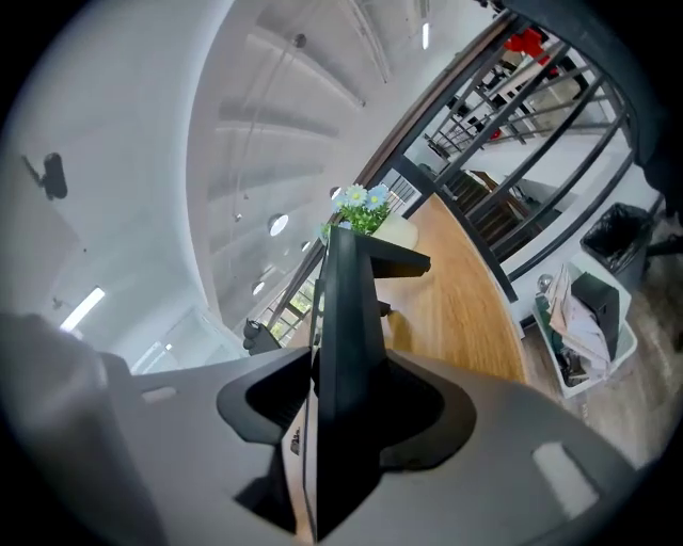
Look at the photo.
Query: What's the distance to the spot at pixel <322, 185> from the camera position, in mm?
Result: 5745
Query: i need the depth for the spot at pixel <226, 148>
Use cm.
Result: 177.2
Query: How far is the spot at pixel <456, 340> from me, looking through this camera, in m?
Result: 0.106
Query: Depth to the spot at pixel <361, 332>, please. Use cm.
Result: 9.9
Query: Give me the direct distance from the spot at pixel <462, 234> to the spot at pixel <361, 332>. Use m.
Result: 0.197
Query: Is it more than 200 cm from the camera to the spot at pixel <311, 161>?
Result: yes
